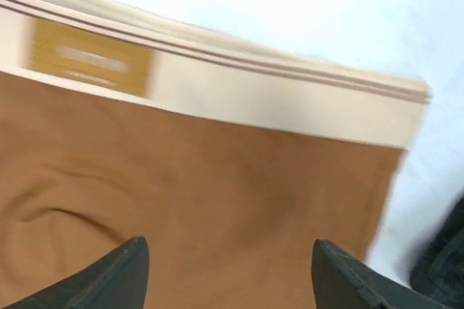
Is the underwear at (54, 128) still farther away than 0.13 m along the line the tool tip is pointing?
no
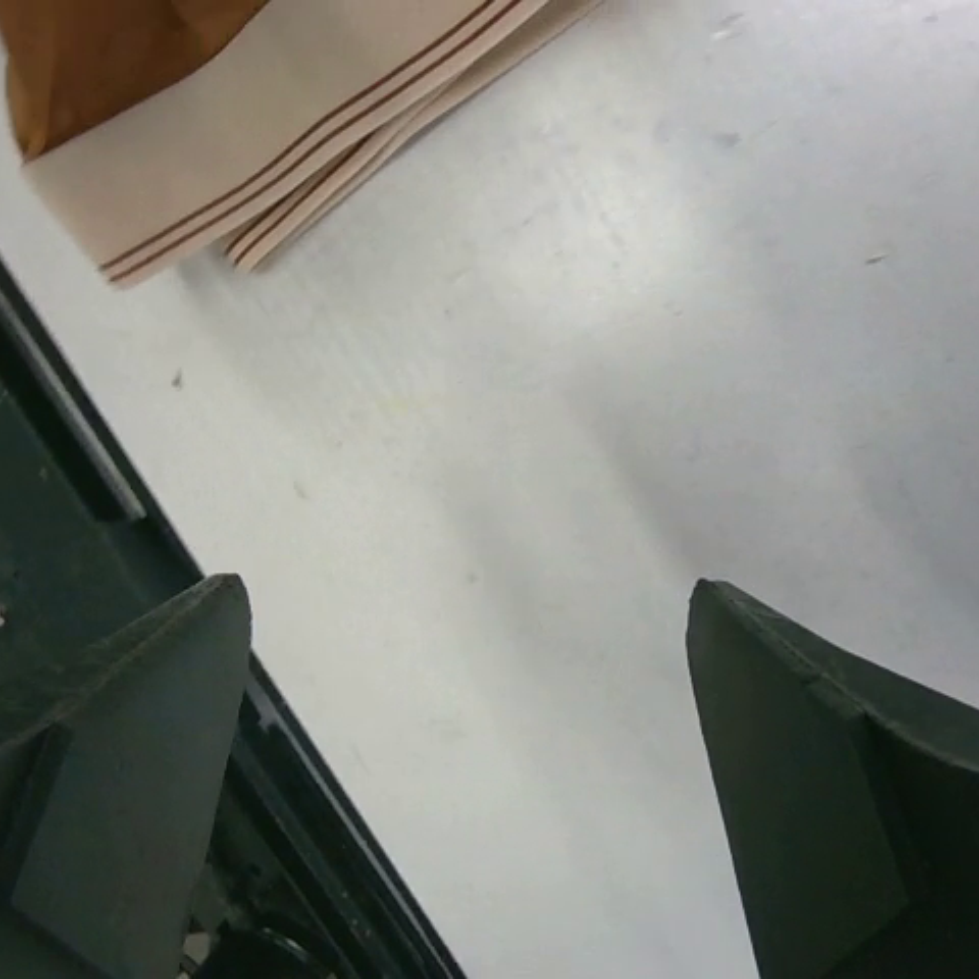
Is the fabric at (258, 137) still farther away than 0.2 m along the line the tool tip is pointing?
no
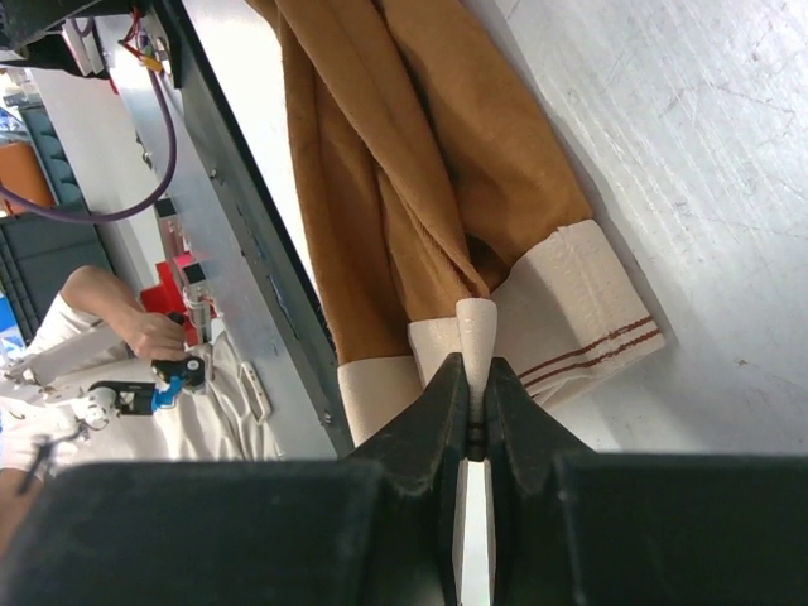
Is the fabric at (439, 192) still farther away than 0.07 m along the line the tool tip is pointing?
no
